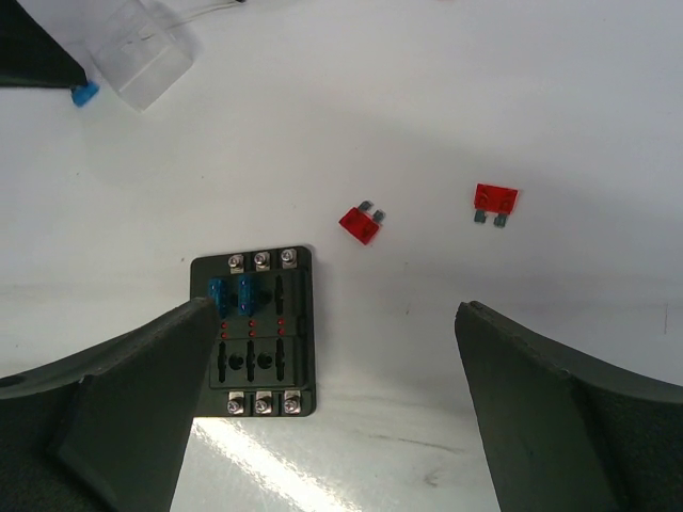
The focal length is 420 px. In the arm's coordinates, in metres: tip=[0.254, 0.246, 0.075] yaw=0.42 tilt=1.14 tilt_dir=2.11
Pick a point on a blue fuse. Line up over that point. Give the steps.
Blue fuse: at (248, 293)
Going straight down, the gripper lands at: (366, 325)
Error right in the picture ≈ -0.051 m
Error up in the picture ≈ 0.014 m
Picture right, in the arm's axes = (cos(yaw), sin(yaw)) = (cos(0.42), sin(0.42)) = (0.913, 0.408)
Picture up, in the arm's axes = (-sin(yaw), cos(yaw)) = (-0.408, 0.913)
Move = error right · picture right + error up · picture up = -0.051 · (0.913, 0.408) + 0.014 · (-0.408, 0.913) = (-0.052, -0.008) m
Target = tip + move = (0.254, 0.246) + (-0.052, -0.008) = (0.202, 0.238) m
Distance to move = √((-0.052)² + (-0.008)²) = 0.053 m
Lined up before the move (within 0.02 m)? 0.053 ≥ 0.02, so no
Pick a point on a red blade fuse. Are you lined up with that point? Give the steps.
Red blade fuse: at (492, 200)
Going straight down, the gripper lands at: (366, 325)
Error right in the picture ≈ 0.064 m
Error up in the picture ≈ 0.059 m
Picture right, in the arm's axes = (cos(yaw), sin(yaw)) = (cos(0.42), sin(0.42)) = (0.913, 0.408)
Picture up, in the arm's axes = (-sin(yaw), cos(yaw)) = (-0.408, 0.913)
Move = error right · picture right + error up · picture up = 0.064 · (0.913, 0.408) + 0.059 · (-0.408, 0.913) = (0.034, 0.080) m
Target = tip + move = (0.254, 0.246) + (0.034, 0.080) = (0.288, 0.326) m
Distance to move = √(0.034² + 0.080²) = 0.087 m
Lined up (within 0.02 m)? 0.087 ≥ 0.02, so no
